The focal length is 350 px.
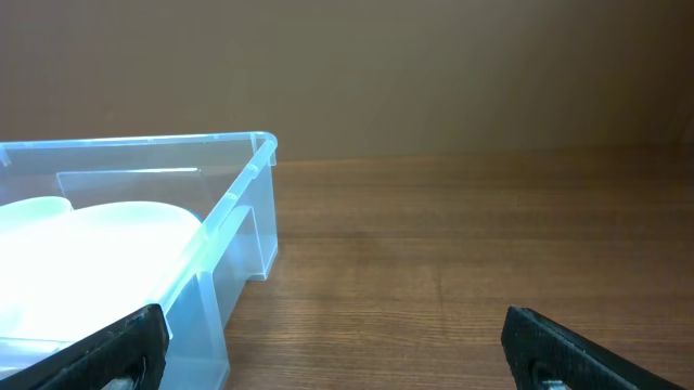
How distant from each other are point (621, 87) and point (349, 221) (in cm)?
48.7

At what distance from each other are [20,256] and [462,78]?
59.8 centimetres

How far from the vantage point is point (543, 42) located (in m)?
0.522

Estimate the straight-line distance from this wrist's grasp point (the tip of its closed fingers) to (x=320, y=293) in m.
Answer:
0.266

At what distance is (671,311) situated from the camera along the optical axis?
0.990ft

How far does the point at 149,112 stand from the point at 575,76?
2.296 ft

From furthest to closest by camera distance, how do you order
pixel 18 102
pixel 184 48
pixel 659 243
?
1. pixel 18 102
2. pixel 184 48
3. pixel 659 243

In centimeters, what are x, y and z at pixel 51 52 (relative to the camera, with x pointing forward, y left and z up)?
(56.1, 47.0, 22.7)

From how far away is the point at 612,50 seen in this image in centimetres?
52.4

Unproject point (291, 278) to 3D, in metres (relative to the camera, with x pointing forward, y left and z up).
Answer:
(0.374, 0.056, -0.091)

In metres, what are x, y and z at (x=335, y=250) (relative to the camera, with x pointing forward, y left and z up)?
(0.409, 0.010, -0.066)

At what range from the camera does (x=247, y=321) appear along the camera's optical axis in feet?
1.076

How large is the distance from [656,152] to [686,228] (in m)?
0.233

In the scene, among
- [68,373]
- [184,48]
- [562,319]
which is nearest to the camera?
[68,373]

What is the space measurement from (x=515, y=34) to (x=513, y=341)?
550 millimetres

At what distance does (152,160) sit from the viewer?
40.0 centimetres

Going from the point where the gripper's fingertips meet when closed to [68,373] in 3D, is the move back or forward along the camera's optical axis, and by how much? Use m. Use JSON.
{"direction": "back", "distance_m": 0.035}

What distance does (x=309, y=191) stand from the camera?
537 mm

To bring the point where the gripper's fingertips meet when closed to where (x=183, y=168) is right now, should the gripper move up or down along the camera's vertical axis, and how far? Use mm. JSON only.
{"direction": "up", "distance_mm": 64}

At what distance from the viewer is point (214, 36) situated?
0.535 meters

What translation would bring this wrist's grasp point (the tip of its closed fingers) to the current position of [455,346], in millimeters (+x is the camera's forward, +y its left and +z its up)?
(194, -93, -91)

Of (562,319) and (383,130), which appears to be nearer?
(562,319)

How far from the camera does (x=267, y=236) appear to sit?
0.380 m

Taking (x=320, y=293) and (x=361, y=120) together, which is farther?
(x=361, y=120)

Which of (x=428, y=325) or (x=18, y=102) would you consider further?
(x=18, y=102)

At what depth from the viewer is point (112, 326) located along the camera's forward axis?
0.076 m

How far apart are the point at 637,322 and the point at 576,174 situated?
281mm
